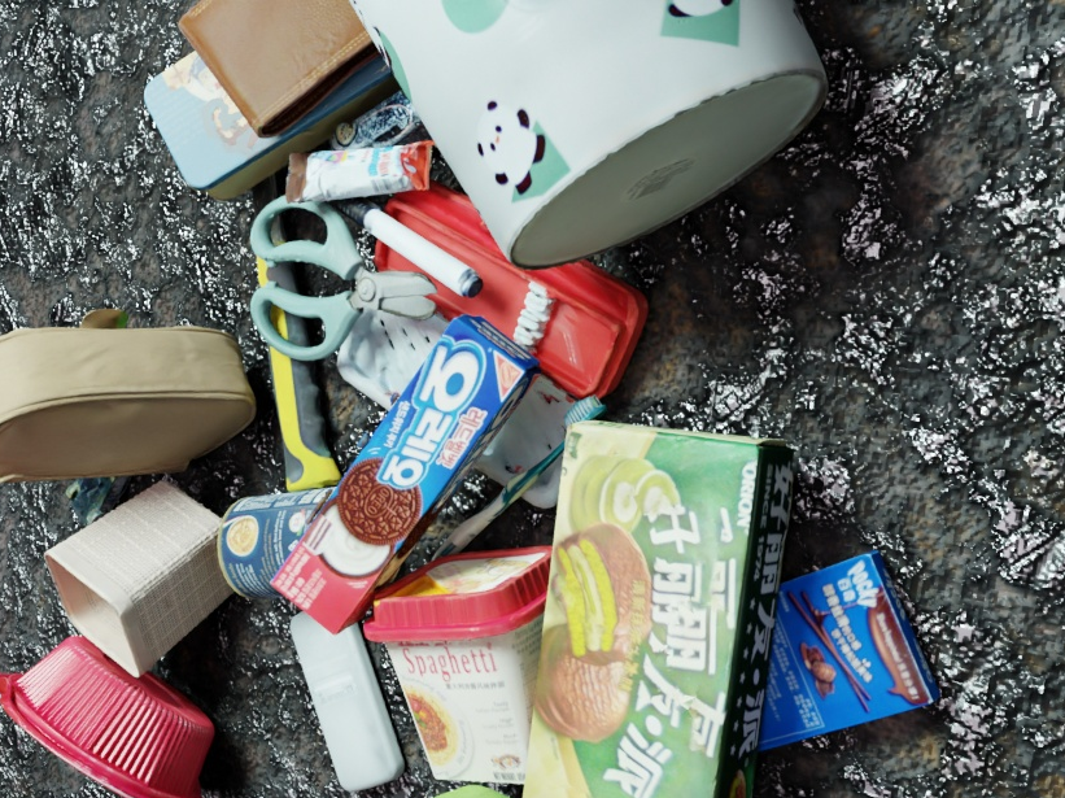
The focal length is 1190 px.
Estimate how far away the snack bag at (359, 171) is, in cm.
77.4
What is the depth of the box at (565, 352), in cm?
77.6
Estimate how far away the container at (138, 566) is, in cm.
89.7
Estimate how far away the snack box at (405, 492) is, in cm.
73.2
